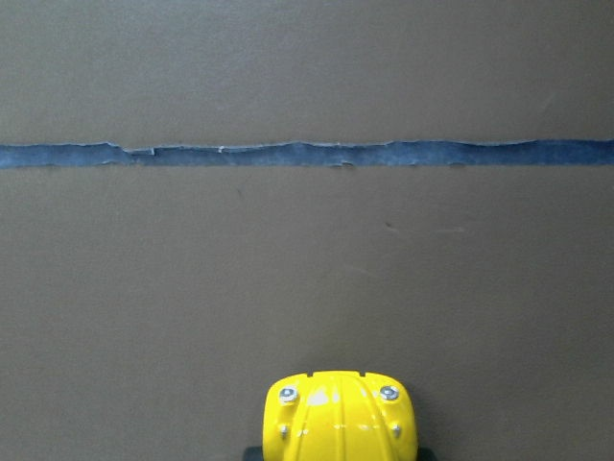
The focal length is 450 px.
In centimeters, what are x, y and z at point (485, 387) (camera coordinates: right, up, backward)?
(6.2, -5.4, -15.6)

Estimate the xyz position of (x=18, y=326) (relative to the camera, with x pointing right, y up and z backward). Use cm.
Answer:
(-10.7, -3.4, -16.4)

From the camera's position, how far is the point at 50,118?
0.174 metres

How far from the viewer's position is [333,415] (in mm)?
124

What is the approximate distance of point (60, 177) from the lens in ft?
0.561

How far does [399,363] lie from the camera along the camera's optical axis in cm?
15.8

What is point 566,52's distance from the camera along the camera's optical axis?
170mm

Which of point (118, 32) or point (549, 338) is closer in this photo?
point (549, 338)

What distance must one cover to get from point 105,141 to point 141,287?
0.192ft

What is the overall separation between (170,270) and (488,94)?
0.137 meters

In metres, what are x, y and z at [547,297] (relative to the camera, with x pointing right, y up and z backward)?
(0.086, -0.023, -0.159)

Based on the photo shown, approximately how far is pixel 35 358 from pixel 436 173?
16.2cm

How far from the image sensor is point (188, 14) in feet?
0.585

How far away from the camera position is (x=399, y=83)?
17.1cm

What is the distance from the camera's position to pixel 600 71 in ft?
0.554

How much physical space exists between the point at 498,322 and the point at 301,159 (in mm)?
92

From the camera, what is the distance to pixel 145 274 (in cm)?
16.5

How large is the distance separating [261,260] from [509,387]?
98 mm

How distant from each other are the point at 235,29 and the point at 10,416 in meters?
0.167
